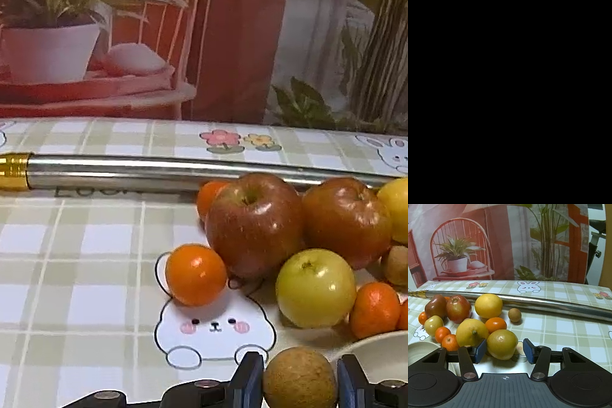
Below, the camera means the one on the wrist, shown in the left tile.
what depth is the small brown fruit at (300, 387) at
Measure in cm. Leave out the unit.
13
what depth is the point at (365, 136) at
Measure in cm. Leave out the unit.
50
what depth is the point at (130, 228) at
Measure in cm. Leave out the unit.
33
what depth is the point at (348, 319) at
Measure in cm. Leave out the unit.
27
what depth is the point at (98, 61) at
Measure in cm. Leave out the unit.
61
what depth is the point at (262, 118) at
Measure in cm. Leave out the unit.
71
